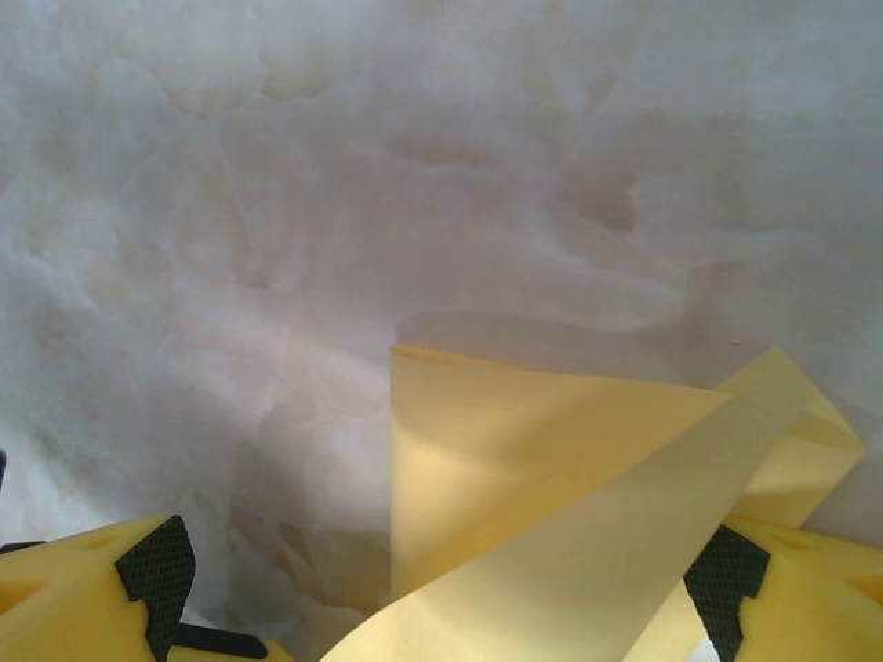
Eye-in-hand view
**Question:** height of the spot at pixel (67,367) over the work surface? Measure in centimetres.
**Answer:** About 0.0 centimetres.

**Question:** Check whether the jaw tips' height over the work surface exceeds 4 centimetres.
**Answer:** Nope.

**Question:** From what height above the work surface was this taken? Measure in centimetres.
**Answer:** About 9.4 centimetres.

